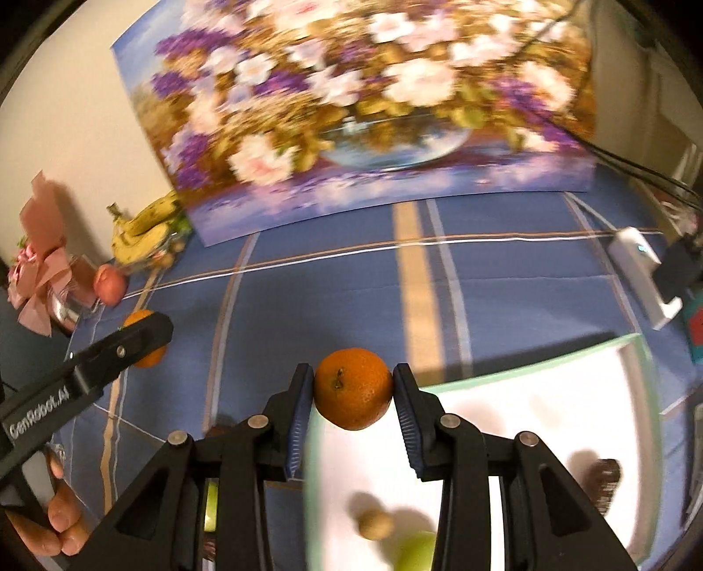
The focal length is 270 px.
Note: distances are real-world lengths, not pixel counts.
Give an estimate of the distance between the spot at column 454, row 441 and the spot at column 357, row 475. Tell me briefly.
5.5 inches
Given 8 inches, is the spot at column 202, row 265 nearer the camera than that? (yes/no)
no
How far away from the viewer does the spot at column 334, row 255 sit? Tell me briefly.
Roughly 11.3 inches.
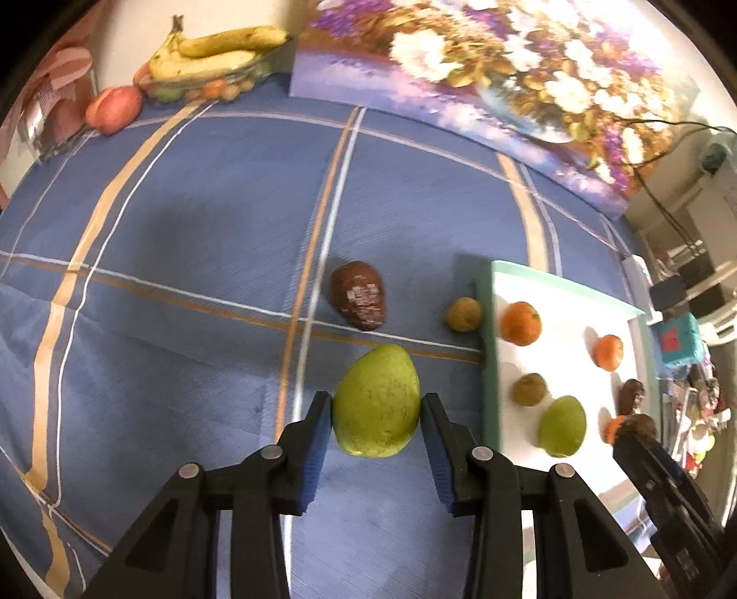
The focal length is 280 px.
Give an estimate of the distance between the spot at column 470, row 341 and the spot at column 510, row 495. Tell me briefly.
6.0 inches
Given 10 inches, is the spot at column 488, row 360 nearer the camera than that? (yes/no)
yes
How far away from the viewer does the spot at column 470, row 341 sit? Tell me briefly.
Roughly 8.0 inches.
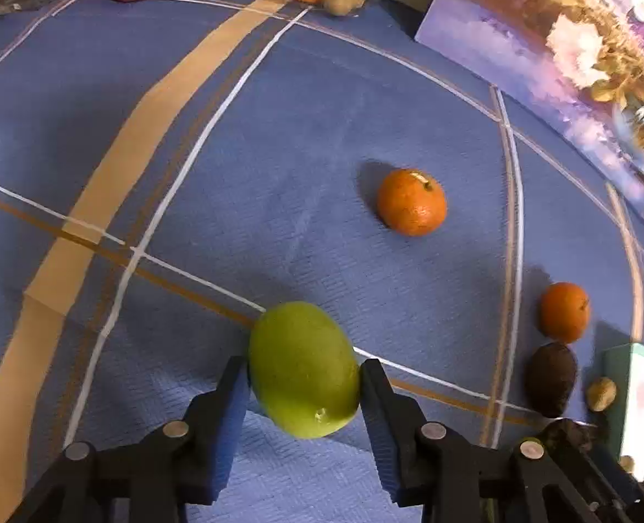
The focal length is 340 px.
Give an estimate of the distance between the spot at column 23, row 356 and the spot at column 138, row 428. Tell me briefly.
2.4 inches
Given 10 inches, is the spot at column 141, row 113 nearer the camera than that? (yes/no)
yes
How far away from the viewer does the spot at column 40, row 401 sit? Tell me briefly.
Roughly 3.7 inches.
